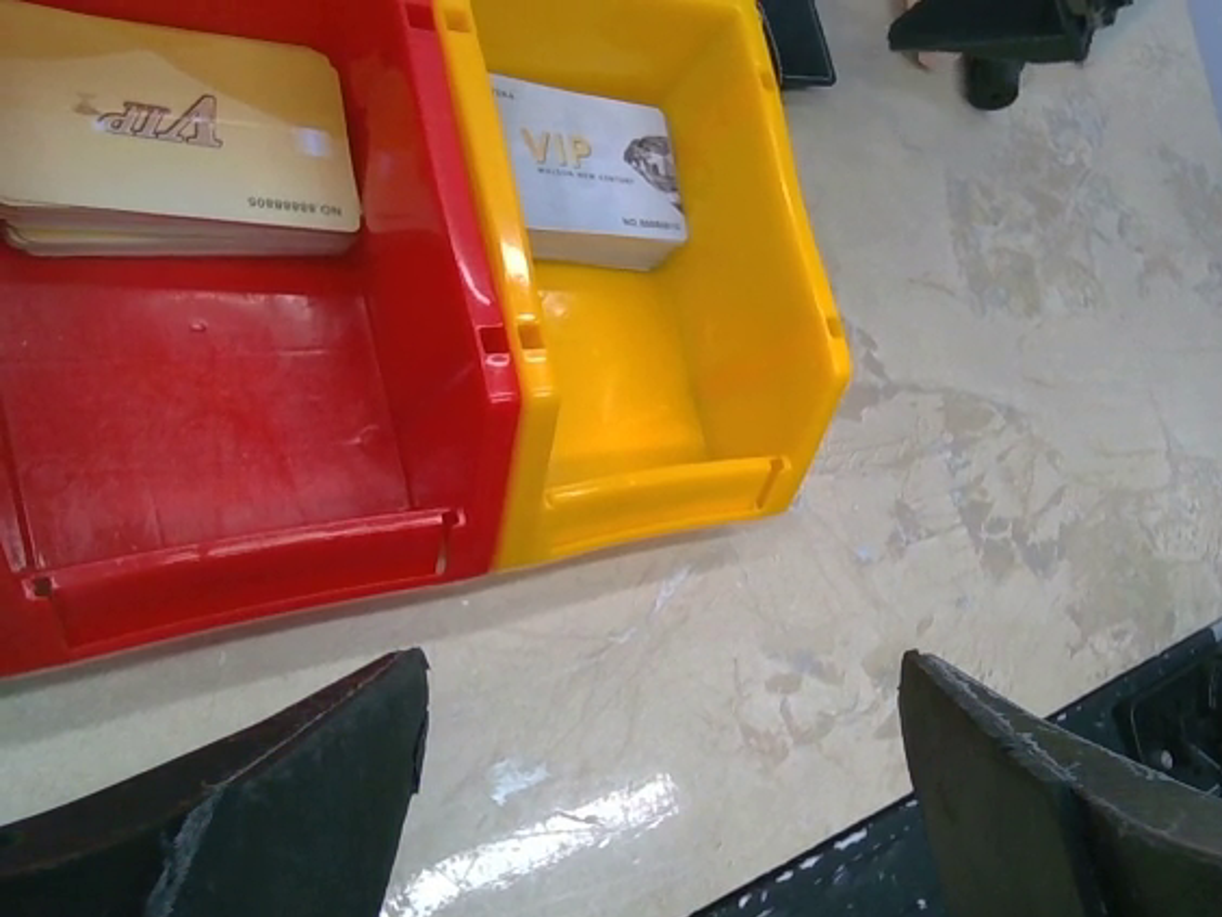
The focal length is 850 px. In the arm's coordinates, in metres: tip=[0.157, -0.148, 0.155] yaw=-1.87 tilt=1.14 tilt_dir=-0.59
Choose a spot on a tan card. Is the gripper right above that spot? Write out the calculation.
Tan card: at (133, 118)
Spot straight below the gripper: (432, 684)
Offset right in the picture ~ -0.098 m
Offset up in the picture ~ 0.145 m
Picture right, in the arm's axes = (cos(yaw), sin(yaw)) = (cos(-1.87), sin(-1.87)) = (-0.295, -0.956)
Picture up, in the arm's axes = (-sin(yaw), cos(yaw)) = (0.956, -0.295)
Move = offset right * picture right + offset up * picture up = -0.098 * (-0.295, -0.956) + 0.145 * (0.956, -0.295) = (0.168, 0.051) m
New position = tip + move = (0.157, -0.148) + (0.168, 0.051) = (0.325, -0.097) m
Distance to move = sqrt(0.168**2 + 0.051**2) = 0.176 m
Lined up (within 0.02 m)? 0.176 >= 0.02, so no
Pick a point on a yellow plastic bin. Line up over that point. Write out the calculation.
Yellow plastic bin: at (681, 384)
Spot straight below the gripper: (432, 684)
Offset right in the picture ~ 0.090 m
Offset up in the picture ~ 0.120 m
Picture right, in the arm's axes = (cos(yaw), sin(yaw)) = (cos(-1.87), sin(-1.87)) = (-0.295, -0.956)
Picture up, in the arm's axes = (-sin(yaw), cos(yaw)) = (0.956, -0.295)
Move = offset right * picture right + offset up * picture up = 0.090 * (-0.295, -0.956) + 0.120 * (0.956, -0.295) = (0.088, -0.121) m
New position = tip + move = (0.157, -0.148) + (0.088, -0.121) = (0.245, -0.269) m
Distance to move = sqrt(0.088**2 + (-0.121)**2) = 0.150 m
Already lined up (within 0.02 m)? 0.150 >= 0.02, so no
